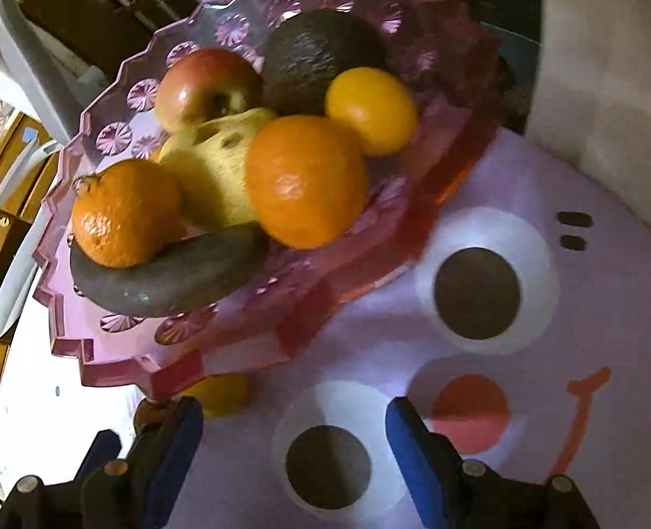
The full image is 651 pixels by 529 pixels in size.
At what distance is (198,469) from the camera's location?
0.476 ft

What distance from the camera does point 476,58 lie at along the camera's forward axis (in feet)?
0.30

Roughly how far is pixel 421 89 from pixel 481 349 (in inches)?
4.27

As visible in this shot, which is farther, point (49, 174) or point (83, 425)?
point (49, 174)

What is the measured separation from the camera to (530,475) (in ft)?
0.32

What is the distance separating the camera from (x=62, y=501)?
4.8 centimetres

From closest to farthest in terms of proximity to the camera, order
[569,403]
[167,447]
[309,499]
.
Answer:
[167,447] < [569,403] < [309,499]

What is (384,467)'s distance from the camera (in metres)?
0.12

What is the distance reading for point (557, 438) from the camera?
0.10 metres

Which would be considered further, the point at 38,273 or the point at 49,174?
the point at 49,174

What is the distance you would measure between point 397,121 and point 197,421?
0.399ft

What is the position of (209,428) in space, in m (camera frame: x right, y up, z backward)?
(-0.061, -0.086, -0.151)

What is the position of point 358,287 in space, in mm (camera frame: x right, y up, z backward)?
(8, -5, -77)

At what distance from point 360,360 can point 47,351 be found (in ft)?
1.01

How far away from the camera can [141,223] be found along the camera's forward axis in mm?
100

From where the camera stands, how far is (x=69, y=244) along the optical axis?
0.16m

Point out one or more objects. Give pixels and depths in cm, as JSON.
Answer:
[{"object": "yellow fruit", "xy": [219, 393], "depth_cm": 13.0}]

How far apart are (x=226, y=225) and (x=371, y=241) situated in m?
0.07
